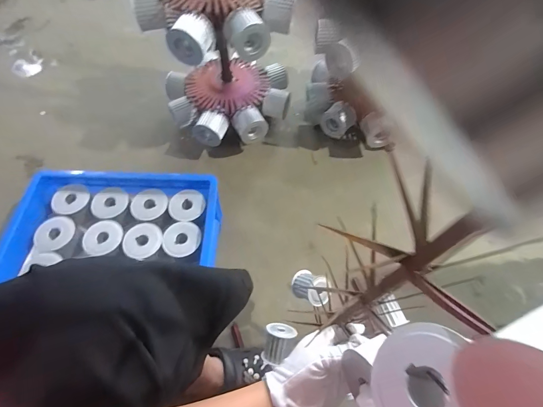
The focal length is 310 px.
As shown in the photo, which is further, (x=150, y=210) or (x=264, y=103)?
(x=264, y=103)

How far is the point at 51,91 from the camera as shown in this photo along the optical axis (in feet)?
3.386

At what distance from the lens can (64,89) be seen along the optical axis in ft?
3.439

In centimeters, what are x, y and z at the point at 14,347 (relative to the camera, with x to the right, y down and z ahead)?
(-18.6, 10.4, 21.9)

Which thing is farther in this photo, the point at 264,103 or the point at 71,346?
the point at 264,103

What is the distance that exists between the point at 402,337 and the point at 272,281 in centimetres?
50.3

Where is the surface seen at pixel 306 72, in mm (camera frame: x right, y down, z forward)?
(123, -465, 1101)

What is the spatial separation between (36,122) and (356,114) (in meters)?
0.967

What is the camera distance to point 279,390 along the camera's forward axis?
12.52 inches

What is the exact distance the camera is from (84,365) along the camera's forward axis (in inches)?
8.73

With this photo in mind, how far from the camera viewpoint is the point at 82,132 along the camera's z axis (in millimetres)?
932

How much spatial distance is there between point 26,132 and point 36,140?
0.160ft

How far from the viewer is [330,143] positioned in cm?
90.0

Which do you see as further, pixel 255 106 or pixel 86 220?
pixel 255 106

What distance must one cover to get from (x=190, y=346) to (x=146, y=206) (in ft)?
1.269

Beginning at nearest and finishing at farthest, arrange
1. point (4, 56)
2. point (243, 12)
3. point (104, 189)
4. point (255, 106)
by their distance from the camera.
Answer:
point (243, 12) → point (104, 189) → point (255, 106) → point (4, 56)

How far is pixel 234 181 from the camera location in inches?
32.80

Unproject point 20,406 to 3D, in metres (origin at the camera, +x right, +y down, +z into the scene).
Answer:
(-0.177, 0.143, 0.213)

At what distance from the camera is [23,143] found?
909 millimetres

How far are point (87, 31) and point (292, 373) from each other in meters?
1.471

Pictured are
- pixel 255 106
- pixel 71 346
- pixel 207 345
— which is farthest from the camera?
pixel 255 106

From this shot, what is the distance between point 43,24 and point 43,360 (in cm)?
149.4

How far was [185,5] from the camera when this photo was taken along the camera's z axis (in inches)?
24.70
